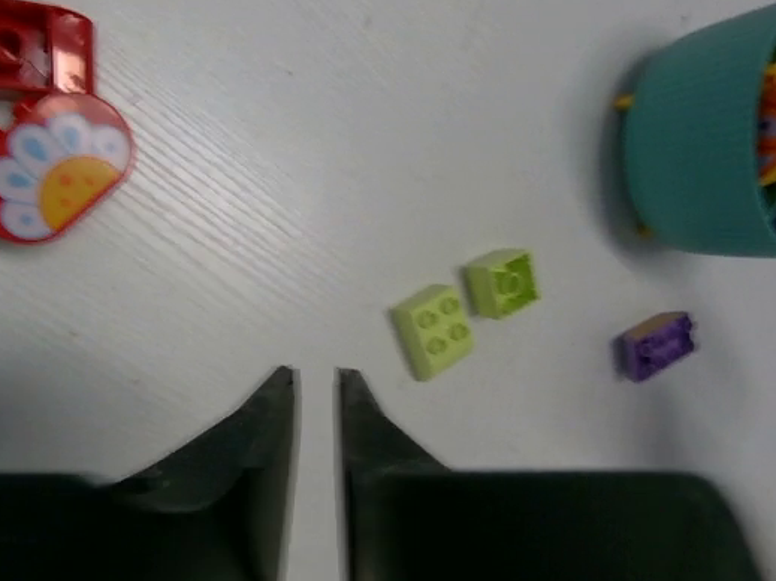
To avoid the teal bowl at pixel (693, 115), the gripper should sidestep left.
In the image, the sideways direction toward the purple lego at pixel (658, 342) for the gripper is right.
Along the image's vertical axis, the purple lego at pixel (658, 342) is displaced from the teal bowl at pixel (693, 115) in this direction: down.
